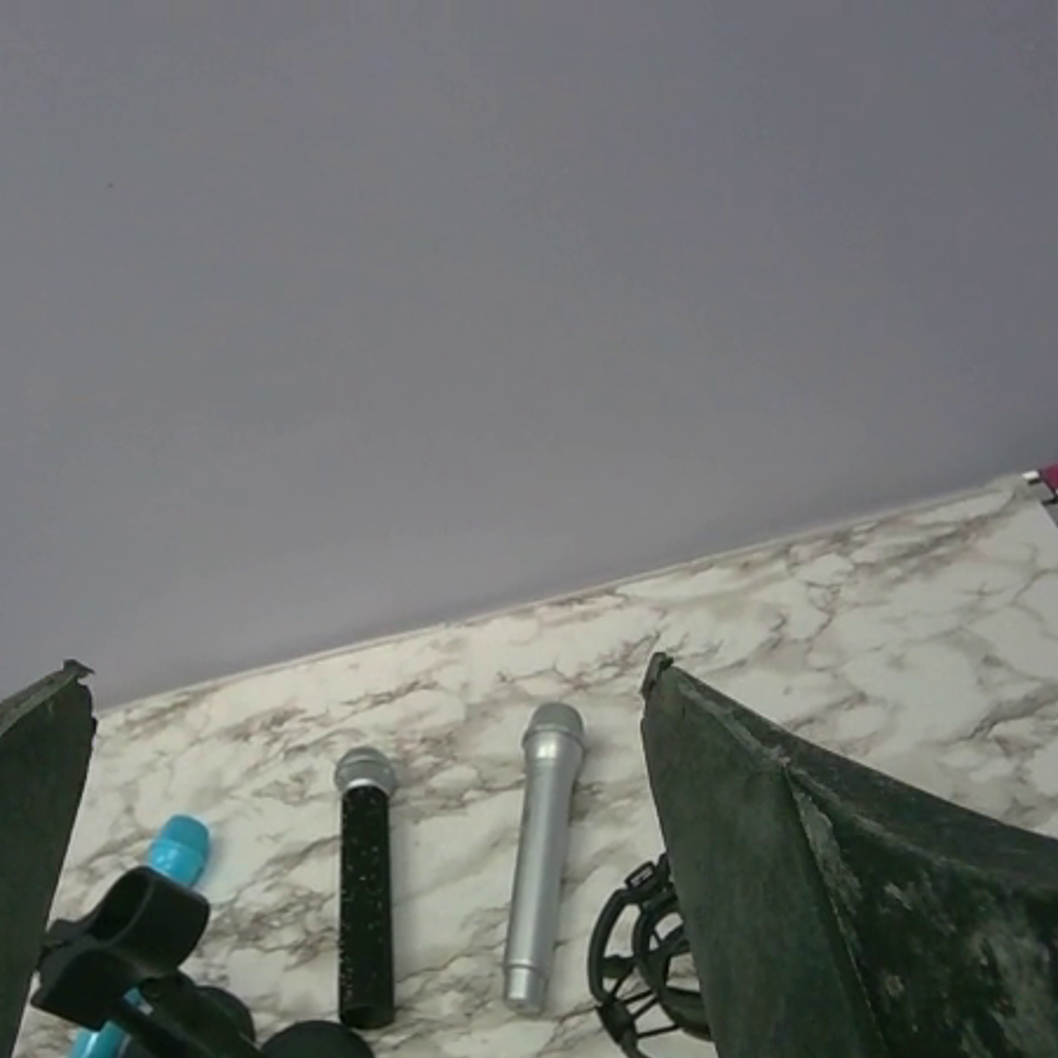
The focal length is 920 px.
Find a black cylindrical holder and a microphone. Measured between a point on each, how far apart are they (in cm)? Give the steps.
Black cylindrical holder: at (362, 775), depth ~ 76.4 cm
Microphone: at (554, 733), depth ~ 71.0 cm
Difference in the image plane ~ 15.7 cm
Depth difference = 76.4 - 71.0 = 5.4 cm
Total distance = sqrt(difference in the image plane**2 + depth difference**2) = sqrt(15.7**2 + 5.4**2) = 16.6 cm
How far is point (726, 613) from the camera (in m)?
0.783
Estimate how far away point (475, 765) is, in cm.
77.4
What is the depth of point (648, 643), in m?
0.796
